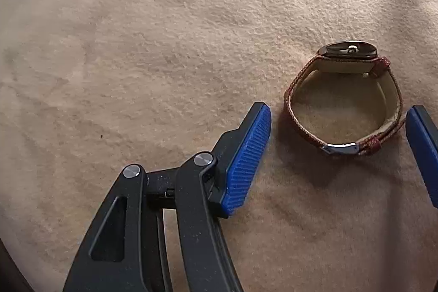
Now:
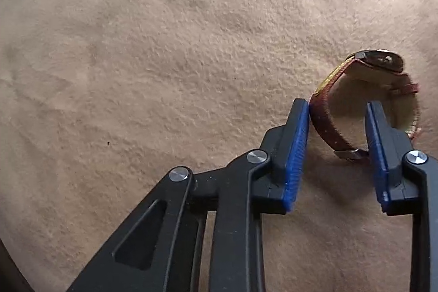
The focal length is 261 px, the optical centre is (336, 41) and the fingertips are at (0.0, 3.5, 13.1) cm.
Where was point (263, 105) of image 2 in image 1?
[247, 95]
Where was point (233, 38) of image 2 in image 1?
[219, 31]
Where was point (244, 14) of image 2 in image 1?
[230, 7]
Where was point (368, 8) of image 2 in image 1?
out of view
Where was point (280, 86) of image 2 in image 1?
[264, 76]
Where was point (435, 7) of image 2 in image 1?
out of view
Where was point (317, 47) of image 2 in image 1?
[302, 38]
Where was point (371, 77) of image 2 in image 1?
[345, 69]
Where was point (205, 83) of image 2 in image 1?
[192, 75]
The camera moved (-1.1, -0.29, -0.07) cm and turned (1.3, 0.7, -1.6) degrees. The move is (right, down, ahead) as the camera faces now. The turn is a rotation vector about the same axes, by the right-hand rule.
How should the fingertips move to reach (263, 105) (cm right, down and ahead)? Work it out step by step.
Same point in image 1: (247, 95)
Lens distortion: small
With the camera's turn undone = (247, 95) rotated by (-1.3, -0.7, 1.6) degrees = (241, 99)
Shift in x = 241 - 263 = -22 px
Pixels from centre = 241 - 336 = -95 px
Depth = (focal length * move right - pixels from centre * move ahead) / shift = (261 * (-1.1) - (-95) * (-0.07)) / (-22) = (-287.1 - 6.65) / (-22) = -293.75 / (-22) = 13.4 cm
Right of the camera ≈ -3.9 cm
Down from the camera ≈ 3.4 cm
From the fingertips = (right, down, depth) - fingertips = (-3.9, 3.4, 13.4) - (0.0, 3.5, 13.1) = (-3.9, -0.1, 0.3) cm
If I closed now, would that point be between the fingertips? maybe
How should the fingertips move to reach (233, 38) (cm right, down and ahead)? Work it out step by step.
Same point in image 1: (219, 31)
Lens distortion: too large to triangulate
Estimated depth ≈ 14.1 cm
Right of the camera ≈ -5.9 cm
Down from the camera ≈ -0.2 cm
From the fingertips = (right, down, depth) - fingertips = (-5.9, -0.2, 14.1) - (0.0, 3.5, 13.1) = (-5.9, -3.7, 1.0) cm
If I closed now, would that point be between the fingertips? no
